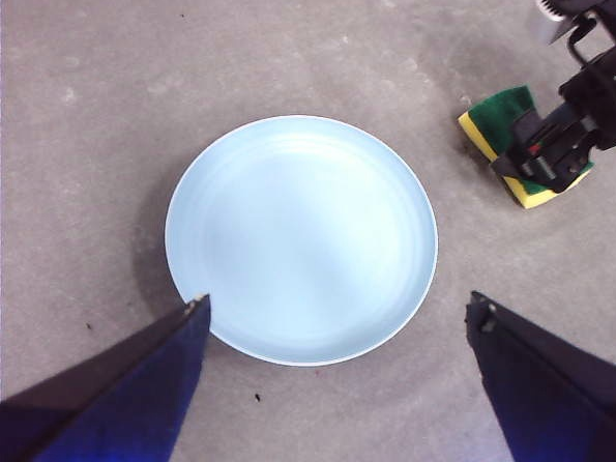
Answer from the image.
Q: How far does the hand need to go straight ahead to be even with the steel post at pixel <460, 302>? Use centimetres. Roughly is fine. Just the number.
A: not in frame
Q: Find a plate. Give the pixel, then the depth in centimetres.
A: <301, 238>, 37 cm
